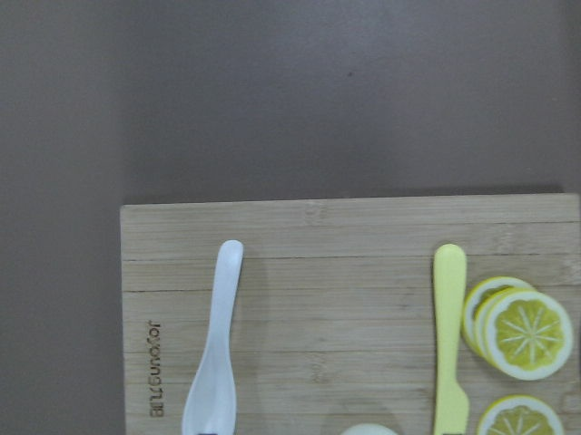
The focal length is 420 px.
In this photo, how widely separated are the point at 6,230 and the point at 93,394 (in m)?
0.145

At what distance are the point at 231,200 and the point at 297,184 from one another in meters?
0.052

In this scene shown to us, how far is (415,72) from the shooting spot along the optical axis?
1.034 feet

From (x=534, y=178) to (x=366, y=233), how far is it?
13.3 centimetres

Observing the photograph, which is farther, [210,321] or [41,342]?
[41,342]

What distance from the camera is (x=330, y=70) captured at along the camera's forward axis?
0.318 m

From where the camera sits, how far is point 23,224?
0.328 metres

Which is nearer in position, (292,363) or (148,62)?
(292,363)

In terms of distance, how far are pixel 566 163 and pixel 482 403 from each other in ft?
0.607

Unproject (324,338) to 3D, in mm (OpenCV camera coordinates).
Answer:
(24, 88, 300)

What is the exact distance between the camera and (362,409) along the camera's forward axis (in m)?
0.298

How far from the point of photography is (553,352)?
276mm

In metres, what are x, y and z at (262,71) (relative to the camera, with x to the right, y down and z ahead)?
(-0.022, -0.111, 0.321)

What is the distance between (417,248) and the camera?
11.70 inches

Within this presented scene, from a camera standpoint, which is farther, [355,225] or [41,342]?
[41,342]

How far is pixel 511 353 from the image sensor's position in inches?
10.93

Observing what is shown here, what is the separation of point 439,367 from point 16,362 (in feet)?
1.049

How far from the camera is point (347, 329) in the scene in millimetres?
299

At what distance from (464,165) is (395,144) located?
53 millimetres

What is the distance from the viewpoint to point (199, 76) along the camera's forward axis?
323 mm

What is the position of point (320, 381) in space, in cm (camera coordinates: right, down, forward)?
(2.1, 11.8, 30.0)
